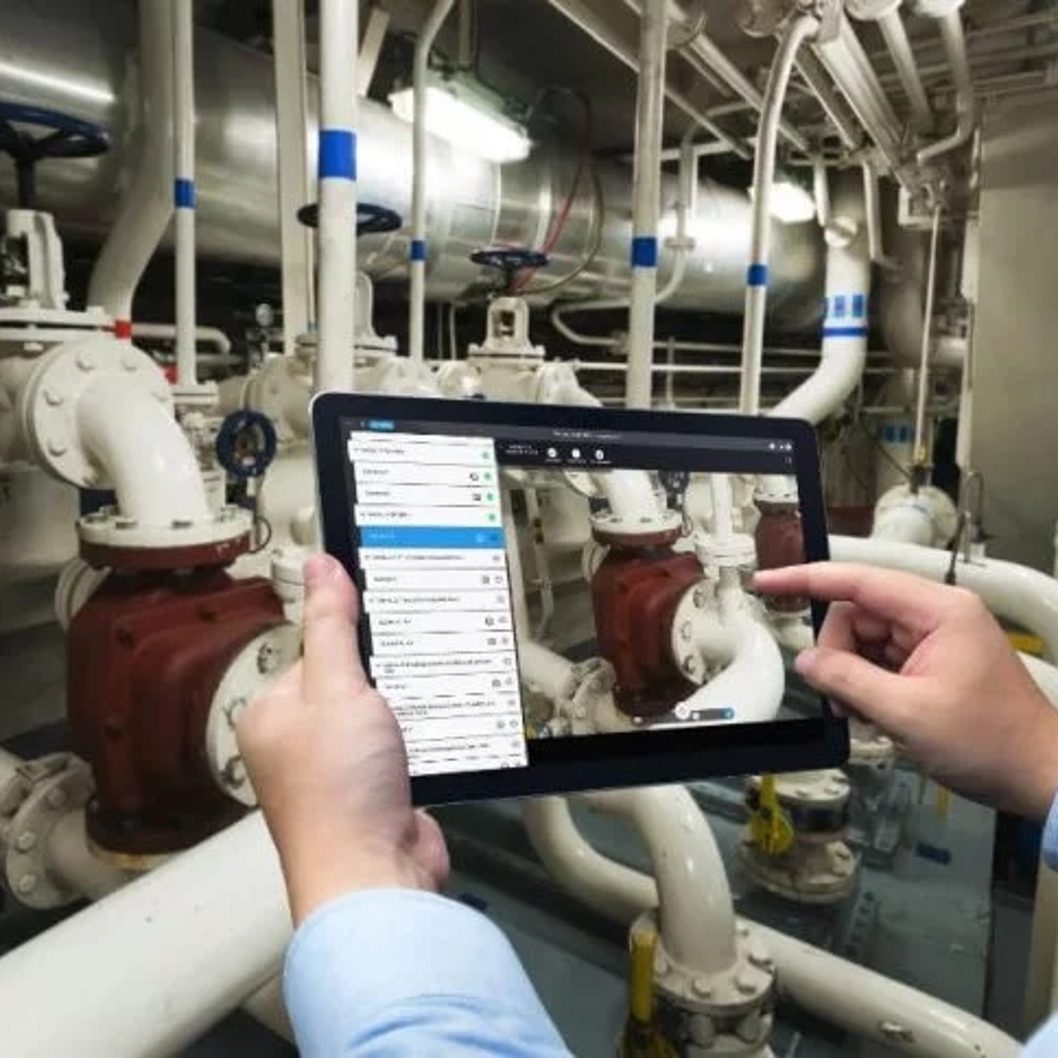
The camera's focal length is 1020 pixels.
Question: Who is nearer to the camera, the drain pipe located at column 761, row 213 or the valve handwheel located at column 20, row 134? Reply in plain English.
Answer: Of the valve handwheel located at column 20, row 134 and the drain pipe located at column 761, row 213, the one nearer the lens is the valve handwheel.

